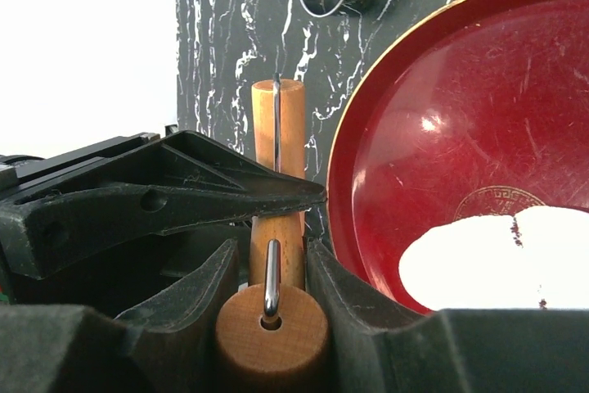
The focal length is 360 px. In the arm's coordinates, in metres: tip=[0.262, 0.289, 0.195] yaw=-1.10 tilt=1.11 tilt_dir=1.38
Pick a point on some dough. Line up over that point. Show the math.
Dough: pixel (475, 265)
Where the gripper would land: (482, 185)
Offset right in the image ≈ 0.005 m
Offset up in the image ≈ -0.058 m
Image right, in the arm's axes = (cos(yaw), sin(yaw)) = (cos(-1.10), sin(-1.10)) = (0.454, -0.891)
Image up, in the arm's axes = (-sin(yaw), cos(yaw)) = (0.891, 0.454)
Move = offset right * image right + offset up * image up = 0.005 * (0.454, -0.891) + (-0.058) * (0.891, 0.454) = (-0.049, -0.031) m
New position = tip + move = (0.262, 0.289) + (-0.049, -0.031) = (0.213, 0.258) m
Distance to move = sqrt((-0.049)^2 + (-0.031)^2) = 0.058 m
Lined up to begin with (within 0.02 m)? 0.058 >= 0.02, so no
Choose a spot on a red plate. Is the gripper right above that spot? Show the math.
Red plate: pixel (480, 130)
Where the gripper would land: (482, 185)
Offset right in the image ≈ -0.006 m
Offset up in the image ≈ 0.037 m
Image right, in the arm's axes = (cos(yaw), sin(yaw)) = (cos(-1.10), sin(-1.10)) = (0.454, -0.891)
Image up, in the arm's axes = (-sin(yaw), cos(yaw)) = (0.891, 0.454)
Move = offset right * image right + offset up * image up = -0.006 * (0.454, -0.891) + 0.037 * (0.891, 0.454) = (0.030, 0.022) m
New position = tip + move = (0.262, 0.289) + (0.030, 0.022) = (0.292, 0.311) m
Distance to move = sqrt(0.030^2 + 0.022^2) = 0.037 m
Lined up (within 0.02 m)? 0.037 >= 0.02, so no
